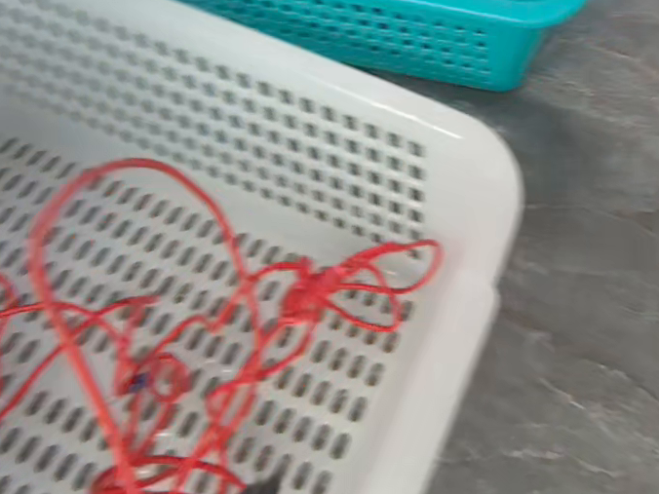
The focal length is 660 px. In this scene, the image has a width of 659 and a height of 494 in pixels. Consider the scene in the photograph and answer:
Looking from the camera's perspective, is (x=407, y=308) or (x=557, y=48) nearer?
(x=407, y=308)

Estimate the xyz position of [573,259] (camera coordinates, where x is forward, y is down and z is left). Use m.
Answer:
(0.338, 0.009, -0.128)

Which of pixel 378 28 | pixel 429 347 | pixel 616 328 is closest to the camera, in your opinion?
pixel 429 347

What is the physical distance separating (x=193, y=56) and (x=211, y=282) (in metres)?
0.109

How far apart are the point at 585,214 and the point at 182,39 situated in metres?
0.214

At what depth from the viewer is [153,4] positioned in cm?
32.2

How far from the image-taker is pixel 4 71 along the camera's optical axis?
419 mm

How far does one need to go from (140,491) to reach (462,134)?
7.74 inches

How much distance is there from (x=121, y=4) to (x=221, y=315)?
0.142 metres

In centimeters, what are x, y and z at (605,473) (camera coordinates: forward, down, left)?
(29.7, 10.0, -12.6)

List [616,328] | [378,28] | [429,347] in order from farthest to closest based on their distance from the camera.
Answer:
[378,28] → [616,328] → [429,347]

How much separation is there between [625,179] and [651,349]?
0.094m

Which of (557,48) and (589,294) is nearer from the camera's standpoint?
(589,294)

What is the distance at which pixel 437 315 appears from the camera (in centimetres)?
23.6

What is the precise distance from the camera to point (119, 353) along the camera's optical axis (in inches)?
14.58

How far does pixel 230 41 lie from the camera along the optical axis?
305 mm

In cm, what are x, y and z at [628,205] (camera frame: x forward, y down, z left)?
(34.3, -1.9, -16.4)

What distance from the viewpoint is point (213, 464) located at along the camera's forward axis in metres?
0.335

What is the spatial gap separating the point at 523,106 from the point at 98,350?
0.245m

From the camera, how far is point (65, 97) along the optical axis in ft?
1.332

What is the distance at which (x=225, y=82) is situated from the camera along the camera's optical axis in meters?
0.322

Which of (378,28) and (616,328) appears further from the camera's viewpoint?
(378,28)

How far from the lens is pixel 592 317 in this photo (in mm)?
325
